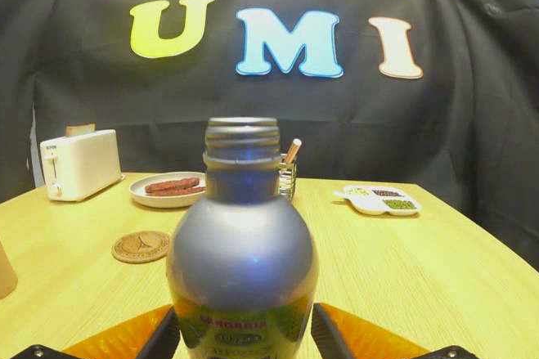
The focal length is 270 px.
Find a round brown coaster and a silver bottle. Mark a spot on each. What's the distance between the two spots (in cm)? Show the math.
Round brown coaster: pixel (141, 246), depth: about 33.8 cm
Silver bottle: pixel (241, 258), depth: about 8.5 cm
Offset in the image plane: about 14.8 cm
Depth offset = 33.8 - 8.5 = 25.3 cm
Total distance = sqrt(offset in the image plane^2 + depth offset^2) = sqrt(14.8^2 + 25.3^2) = 29.3 cm
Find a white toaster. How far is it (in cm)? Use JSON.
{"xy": [79, 163], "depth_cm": 52.5}
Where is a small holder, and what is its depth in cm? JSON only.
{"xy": [288, 173], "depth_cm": 48.5}
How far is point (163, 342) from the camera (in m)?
0.108
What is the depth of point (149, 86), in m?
0.779
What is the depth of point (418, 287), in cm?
24.8
